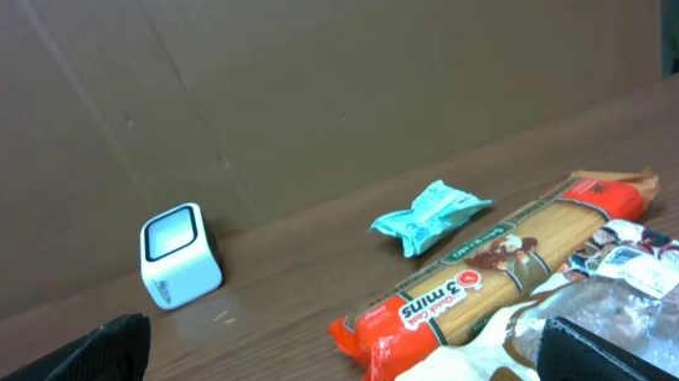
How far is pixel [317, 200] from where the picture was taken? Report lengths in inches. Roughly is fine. I'd estimate 26 in.
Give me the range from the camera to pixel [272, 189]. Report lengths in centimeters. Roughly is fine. Estimated at 64 cm.
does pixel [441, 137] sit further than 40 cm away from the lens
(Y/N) Y
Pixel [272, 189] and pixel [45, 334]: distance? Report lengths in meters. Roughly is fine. About 0.40 m apart.
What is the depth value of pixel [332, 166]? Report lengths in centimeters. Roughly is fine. About 63 cm.
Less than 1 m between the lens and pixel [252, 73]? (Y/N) Y
